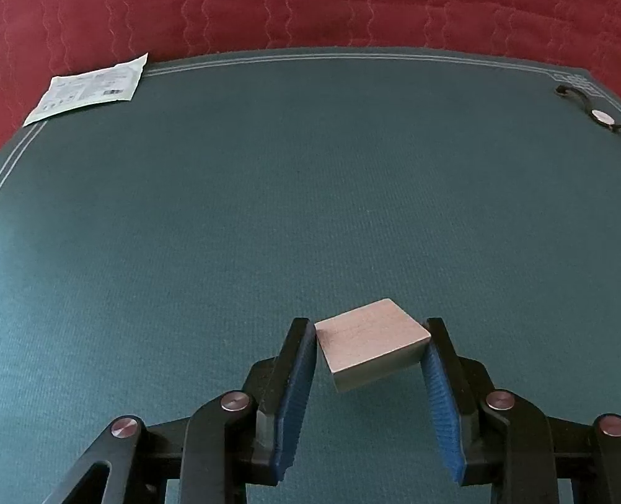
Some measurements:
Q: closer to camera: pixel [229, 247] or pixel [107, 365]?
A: Pixel [107, 365].
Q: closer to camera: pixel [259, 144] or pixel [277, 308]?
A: Pixel [277, 308].
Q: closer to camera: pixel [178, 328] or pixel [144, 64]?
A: Pixel [178, 328].
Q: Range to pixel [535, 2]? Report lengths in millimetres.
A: About 366 mm.
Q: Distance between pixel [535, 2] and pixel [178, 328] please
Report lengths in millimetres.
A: About 547 mm.
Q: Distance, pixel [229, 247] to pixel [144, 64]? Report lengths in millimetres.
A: About 317 mm.
